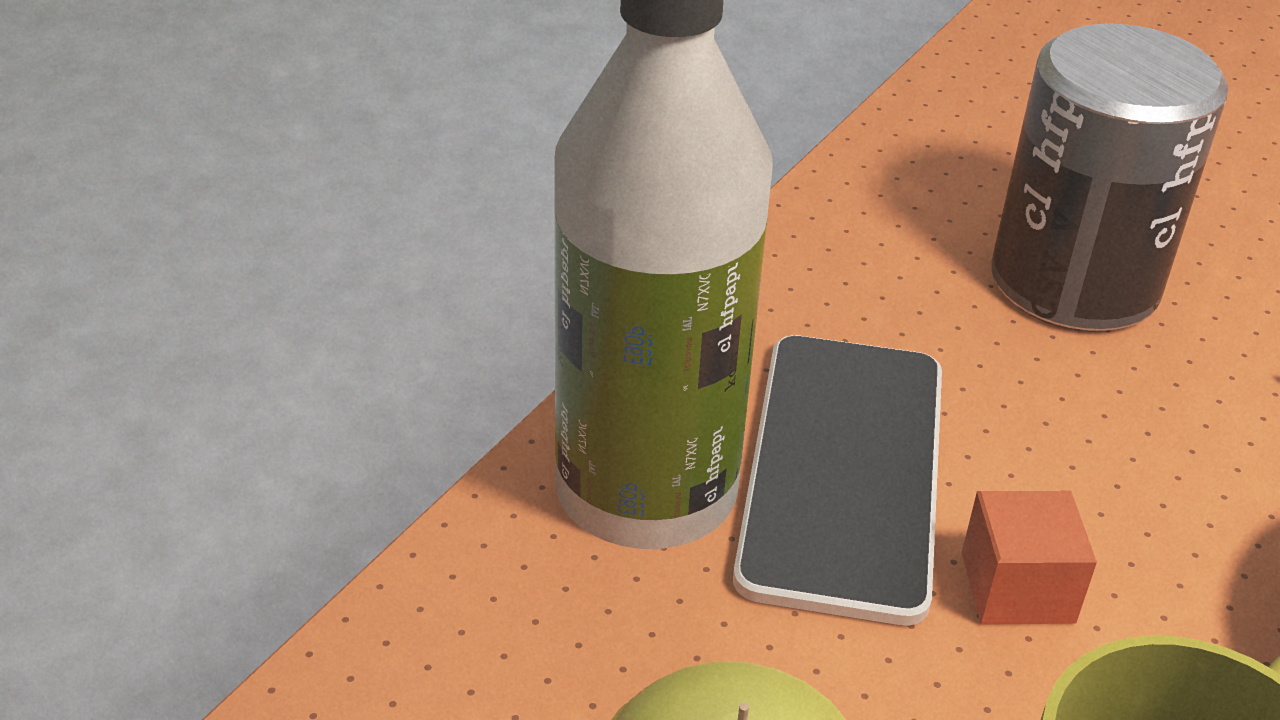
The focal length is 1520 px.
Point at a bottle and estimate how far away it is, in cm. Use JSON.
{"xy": [657, 282], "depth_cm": 46.7}
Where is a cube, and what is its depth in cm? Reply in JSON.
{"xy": [1027, 557], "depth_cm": 50.2}
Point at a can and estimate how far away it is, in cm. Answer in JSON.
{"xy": [1105, 174], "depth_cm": 59.4}
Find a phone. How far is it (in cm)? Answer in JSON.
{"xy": [844, 482], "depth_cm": 56.2}
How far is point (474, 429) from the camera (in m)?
1.769
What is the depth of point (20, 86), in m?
2.315
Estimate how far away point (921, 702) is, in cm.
49.7
